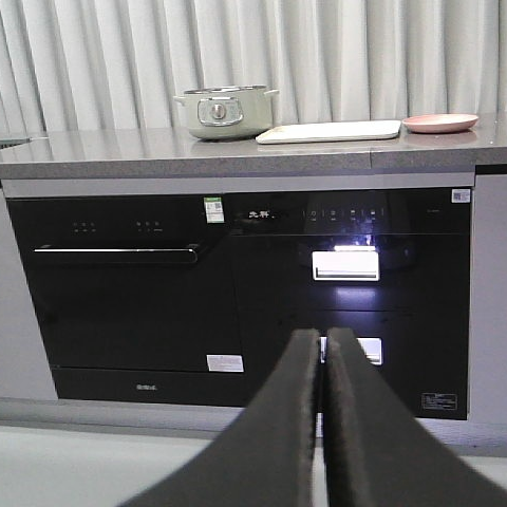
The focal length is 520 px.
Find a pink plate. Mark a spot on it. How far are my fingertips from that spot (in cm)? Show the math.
Where the fingertips would meet: pixel (324, 366), depth ~ 12.0 cm
Pink plate: pixel (428, 124), depth ~ 132.3 cm
Ahead = object depth - fingertip depth = 132.3 - 12.0 = 120.3 cm
Right of the fingertips ~ 26.3 cm
Down from the fingertips ~ -31.4 cm
Total distance = sqrt(ahead**2 + right**2 + down**2) = sqrt(120.3**2 + 26.3**2 + (-31.4)**2) = 127.1 cm
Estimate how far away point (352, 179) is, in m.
1.21
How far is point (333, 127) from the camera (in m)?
1.55
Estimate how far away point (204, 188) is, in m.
1.27
